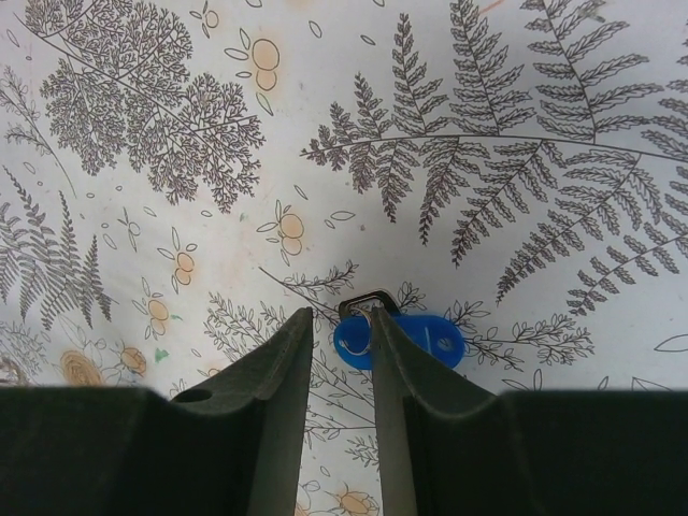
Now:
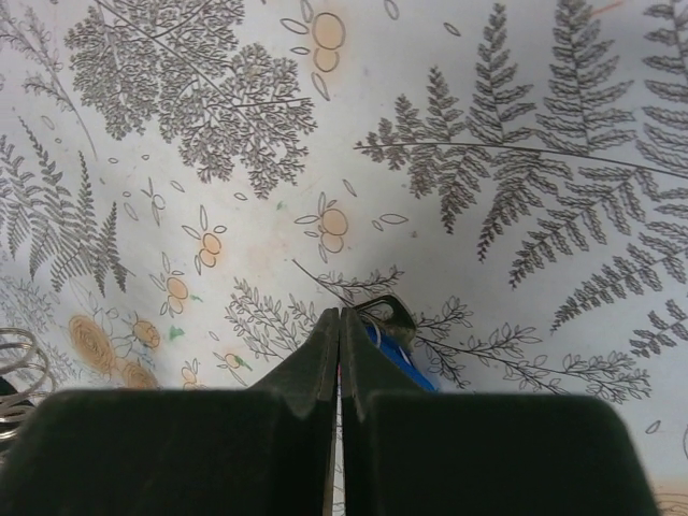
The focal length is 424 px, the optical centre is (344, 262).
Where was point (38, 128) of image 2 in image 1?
[21, 174]
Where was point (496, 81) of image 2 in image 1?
[411, 79]
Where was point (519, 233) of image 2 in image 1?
[453, 213]
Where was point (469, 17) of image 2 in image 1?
[380, 28]
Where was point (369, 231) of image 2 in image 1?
[323, 230]
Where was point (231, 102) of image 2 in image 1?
[189, 128]
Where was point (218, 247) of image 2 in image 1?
[191, 265]
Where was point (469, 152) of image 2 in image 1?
[398, 145]
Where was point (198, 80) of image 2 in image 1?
[159, 111]
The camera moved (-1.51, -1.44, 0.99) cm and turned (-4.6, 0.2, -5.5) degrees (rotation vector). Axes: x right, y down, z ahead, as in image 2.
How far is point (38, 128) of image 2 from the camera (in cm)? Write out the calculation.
Same point in image 1: (21, 174)
Lens distortion: small
Corrected for the turn = (21, 174) rotated by (4.6, -0.2, 5.5) degrees = (23, 106)
Disparity in y = 106 − 128 = -22 px
Pixels from centre = 106 − 262 = -156 px
Depth = (focal length × move down − pixels from centre × move ahead) ÷ disparity = (424 × (-1.44) − (-156) × 0.99) ÷ (-22) = (-610.56 − (-154.44)) ÷ (-22) = -456.12 ÷ (-22) = 20.7 cm
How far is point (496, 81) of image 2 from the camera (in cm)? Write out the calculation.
Same point in image 1: (411, 79)
Lens distortion: small
Corrected for the turn = (411, 79) rotated by (4.6, -0.2, 5.5) degrees = (432, 45)
Disparity in x = 432 − 496 = -64 px
Pixels from centre = 432 − 344 = 88 px
Depth = (focal length × move right − pixels from centre × move ahead) ÷ disparity = (424 × (-1.51) − 88 × 0.99) ÷ (-64) = (-640.24 − 87.12) ÷ (-64) = -727.36 ÷ (-64) = 11.4 cm
